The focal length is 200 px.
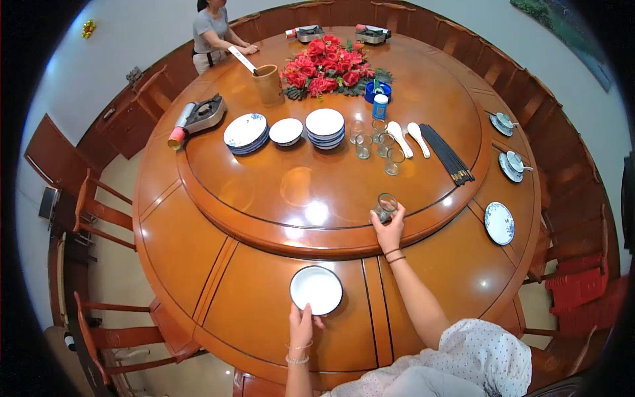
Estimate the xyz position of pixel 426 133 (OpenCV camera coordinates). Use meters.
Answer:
(0.349, -0.247, 0.632)

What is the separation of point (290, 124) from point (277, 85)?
0.683ft

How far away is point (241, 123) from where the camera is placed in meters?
0.65

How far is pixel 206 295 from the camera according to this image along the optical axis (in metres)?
0.51

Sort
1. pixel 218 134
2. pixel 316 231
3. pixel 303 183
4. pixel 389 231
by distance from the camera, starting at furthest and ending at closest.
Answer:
pixel 218 134
pixel 303 183
pixel 316 231
pixel 389 231

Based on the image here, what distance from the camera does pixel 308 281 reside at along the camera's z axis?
0.40m

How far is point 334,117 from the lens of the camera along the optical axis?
22.05 inches

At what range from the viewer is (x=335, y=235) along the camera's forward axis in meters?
0.51

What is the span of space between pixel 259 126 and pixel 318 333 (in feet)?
2.21

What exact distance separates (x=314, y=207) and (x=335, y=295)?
9.68 inches

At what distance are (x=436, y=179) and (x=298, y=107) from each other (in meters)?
0.60

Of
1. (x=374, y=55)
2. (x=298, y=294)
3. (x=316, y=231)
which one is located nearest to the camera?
(x=298, y=294)

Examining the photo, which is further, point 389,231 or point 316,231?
point 316,231

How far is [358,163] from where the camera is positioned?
2.008ft

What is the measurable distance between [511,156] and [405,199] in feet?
1.98

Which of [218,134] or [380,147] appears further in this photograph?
[218,134]

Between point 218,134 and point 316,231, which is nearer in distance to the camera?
point 316,231

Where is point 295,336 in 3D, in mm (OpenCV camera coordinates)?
(-67, 270, 344)

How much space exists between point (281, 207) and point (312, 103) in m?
0.47

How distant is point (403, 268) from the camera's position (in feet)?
1.33

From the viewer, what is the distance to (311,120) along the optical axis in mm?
560

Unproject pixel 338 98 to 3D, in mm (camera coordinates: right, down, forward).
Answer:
(42, -426, 752)

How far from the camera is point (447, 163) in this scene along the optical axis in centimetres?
57.7
